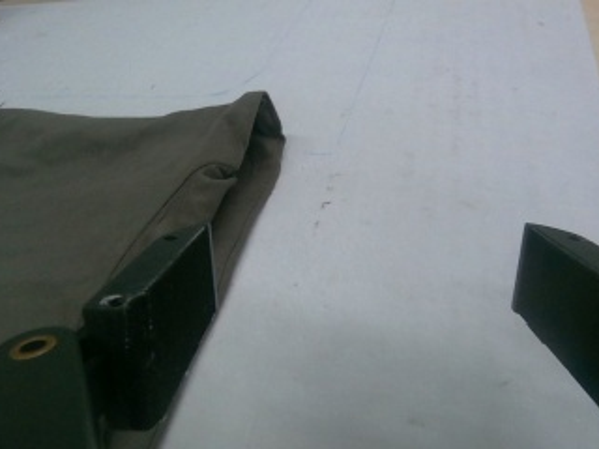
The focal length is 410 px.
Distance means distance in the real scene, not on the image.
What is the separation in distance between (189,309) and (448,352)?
0.080m

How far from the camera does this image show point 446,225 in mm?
155

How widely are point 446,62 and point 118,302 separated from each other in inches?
9.04

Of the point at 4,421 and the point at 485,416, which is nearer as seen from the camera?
the point at 4,421

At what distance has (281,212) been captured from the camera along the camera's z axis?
179mm

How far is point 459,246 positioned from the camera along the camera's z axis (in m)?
0.148

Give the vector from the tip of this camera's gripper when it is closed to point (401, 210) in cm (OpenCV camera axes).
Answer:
(2.6, -1.2, 5.4)

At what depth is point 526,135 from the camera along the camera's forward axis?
0.589 ft

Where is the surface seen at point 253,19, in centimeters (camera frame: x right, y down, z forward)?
(-3.7, -17.0, 33.8)

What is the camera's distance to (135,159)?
0.218m

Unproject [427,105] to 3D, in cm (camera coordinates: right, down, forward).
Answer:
(6.8, -6.3, 21.0)

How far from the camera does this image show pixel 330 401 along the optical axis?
0.121 m

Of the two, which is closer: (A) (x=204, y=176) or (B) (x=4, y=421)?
(B) (x=4, y=421)

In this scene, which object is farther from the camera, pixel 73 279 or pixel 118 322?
pixel 73 279

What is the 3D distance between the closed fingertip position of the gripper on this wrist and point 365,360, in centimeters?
4.0

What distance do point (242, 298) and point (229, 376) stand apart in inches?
1.17

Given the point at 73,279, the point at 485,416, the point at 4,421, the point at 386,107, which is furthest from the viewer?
the point at 386,107

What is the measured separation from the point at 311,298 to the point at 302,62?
182 millimetres

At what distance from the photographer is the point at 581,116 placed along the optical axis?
180mm

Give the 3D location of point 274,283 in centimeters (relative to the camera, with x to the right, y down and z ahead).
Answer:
(-0.9, 2.2, 15.5)

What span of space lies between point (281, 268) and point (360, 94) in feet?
0.402

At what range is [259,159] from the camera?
20.1 centimetres

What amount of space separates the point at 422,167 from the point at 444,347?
0.085 meters

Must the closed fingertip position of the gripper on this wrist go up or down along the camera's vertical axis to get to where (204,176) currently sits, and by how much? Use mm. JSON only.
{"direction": "up", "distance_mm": 27}

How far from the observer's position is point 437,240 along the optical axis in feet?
0.497

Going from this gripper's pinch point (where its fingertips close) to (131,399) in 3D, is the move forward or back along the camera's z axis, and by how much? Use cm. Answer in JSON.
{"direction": "back", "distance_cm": 4.1}

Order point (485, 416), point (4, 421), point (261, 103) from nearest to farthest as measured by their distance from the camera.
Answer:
1. point (4, 421)
2. point (485, 416)
3. point (261, 103)
